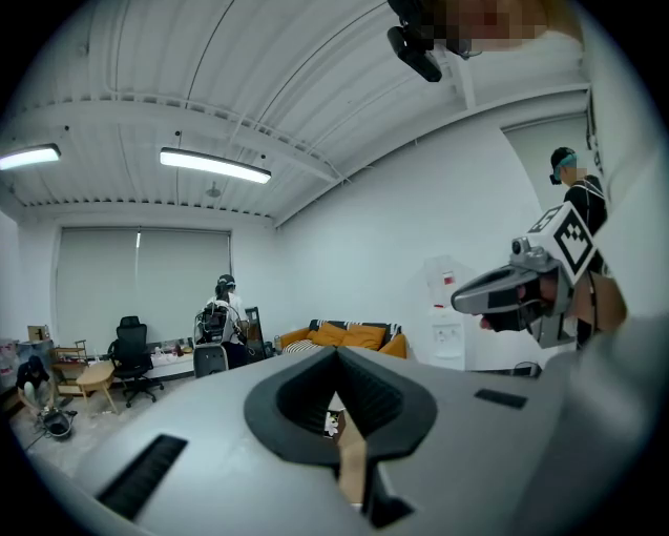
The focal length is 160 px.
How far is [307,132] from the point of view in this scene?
1509 mm

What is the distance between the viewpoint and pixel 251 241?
3208mm

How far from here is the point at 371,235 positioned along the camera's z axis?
2.085m

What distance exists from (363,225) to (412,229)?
2.225 feet

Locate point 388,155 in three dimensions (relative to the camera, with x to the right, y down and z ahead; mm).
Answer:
(732, -1550, 1846)

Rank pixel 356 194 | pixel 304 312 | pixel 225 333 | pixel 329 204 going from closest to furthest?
1. pixel 225 333
2. pixel 356 194
3. pixel 329 204
4. pixel 304 312

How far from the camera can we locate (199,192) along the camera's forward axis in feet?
6.589

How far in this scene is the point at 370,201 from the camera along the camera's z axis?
207.3 cm

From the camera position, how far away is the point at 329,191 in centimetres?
258.0

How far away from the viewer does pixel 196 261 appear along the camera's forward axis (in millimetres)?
2493

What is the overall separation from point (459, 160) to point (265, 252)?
370.4cm

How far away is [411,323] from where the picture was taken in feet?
5.704

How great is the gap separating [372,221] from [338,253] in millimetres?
731

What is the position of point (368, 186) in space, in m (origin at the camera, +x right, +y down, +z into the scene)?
(0.476, -1.157, 2.081)

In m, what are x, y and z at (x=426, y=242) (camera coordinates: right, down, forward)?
(1.027, -0.287, 1.609)

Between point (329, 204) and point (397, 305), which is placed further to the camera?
point (329, 204)

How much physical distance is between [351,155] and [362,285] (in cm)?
187.5

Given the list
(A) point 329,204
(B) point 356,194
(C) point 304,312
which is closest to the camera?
(B) point 356,194

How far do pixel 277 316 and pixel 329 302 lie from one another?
1.411 m

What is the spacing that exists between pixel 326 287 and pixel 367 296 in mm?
790

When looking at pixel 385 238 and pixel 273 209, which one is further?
pixel 273 209

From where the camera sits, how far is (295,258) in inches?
127.93

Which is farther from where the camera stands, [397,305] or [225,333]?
[397,305]
